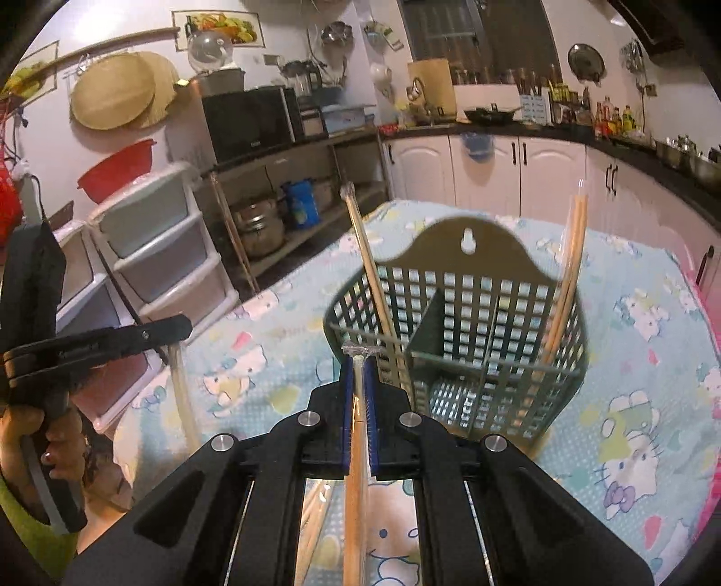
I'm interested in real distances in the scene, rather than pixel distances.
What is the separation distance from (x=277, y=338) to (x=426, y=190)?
5.056 feet

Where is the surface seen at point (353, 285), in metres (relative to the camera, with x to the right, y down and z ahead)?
(-0.004, -0.009, 0.222)

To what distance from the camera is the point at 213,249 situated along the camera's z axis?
847mm

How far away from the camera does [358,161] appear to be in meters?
1.683

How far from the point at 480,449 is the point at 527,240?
0.501m

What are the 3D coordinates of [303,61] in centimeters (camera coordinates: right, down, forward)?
(-25.0, -108.8, 92.3)

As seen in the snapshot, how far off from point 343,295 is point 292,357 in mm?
156

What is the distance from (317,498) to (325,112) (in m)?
1.458

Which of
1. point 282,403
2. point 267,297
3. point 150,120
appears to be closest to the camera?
point 282,403

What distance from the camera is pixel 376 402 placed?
86mm

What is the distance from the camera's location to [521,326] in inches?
7.66

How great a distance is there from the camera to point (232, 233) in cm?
81.2

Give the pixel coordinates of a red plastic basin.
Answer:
[117,167]

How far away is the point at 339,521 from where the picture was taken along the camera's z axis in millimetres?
164

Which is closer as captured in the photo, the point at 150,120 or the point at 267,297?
the point at 267,297

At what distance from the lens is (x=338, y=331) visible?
0.198 metres

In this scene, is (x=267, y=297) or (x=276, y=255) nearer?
(x=267, y=297)

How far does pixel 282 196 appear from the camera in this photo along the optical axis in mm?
1018
